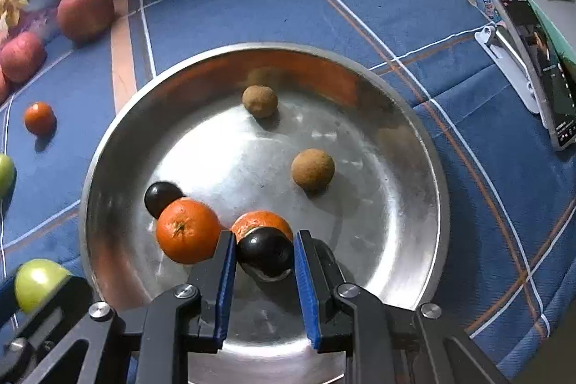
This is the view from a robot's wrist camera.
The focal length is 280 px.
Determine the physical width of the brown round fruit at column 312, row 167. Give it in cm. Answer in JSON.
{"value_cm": 2.5}

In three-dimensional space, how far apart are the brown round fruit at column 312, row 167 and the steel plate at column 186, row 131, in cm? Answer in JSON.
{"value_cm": 10.1}

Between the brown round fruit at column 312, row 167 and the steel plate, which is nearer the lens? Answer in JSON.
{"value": "brown round fruit"}

